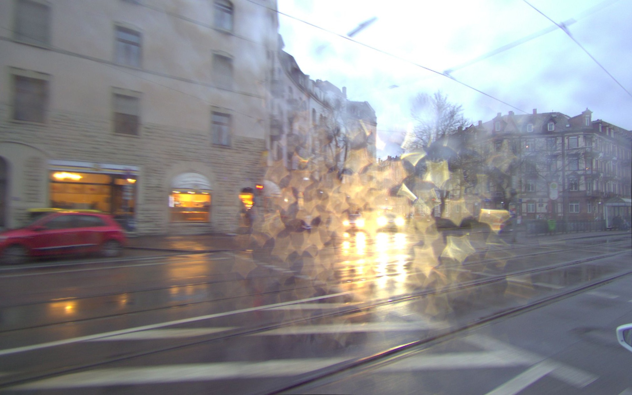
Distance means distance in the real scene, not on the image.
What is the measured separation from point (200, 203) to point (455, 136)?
29.9 m

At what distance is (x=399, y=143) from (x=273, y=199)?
13.3 m

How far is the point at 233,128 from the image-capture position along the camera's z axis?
20175mm

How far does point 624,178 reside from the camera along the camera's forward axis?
2659 inches

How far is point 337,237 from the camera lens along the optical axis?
18.2 metres

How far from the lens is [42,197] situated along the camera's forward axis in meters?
14.9

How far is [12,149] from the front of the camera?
14325 millimetres

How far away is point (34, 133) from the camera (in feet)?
48.4

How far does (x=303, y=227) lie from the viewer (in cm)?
2202

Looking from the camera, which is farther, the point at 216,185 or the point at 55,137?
the point at 216,185

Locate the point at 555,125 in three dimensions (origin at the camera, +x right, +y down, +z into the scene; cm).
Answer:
(4372, -1321, 5972)

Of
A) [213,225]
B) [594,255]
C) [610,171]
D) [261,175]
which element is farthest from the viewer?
[610,171]

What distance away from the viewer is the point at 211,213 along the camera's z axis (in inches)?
759

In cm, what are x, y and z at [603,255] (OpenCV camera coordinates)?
(958, 179, 1089)

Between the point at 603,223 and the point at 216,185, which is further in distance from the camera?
the point at 603,223

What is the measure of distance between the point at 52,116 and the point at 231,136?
858cm

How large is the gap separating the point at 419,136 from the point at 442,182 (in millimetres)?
7628

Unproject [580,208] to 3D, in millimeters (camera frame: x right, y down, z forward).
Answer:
(46100, 1535, 57100)

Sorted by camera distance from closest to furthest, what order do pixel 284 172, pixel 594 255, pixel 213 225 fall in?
pixel 594 255
pixel 213 225
pixel 284 172

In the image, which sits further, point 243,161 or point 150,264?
point 243,161

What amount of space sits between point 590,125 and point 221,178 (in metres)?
71.2

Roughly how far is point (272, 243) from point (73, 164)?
1024cm

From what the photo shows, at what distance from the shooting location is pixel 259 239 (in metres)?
16.1
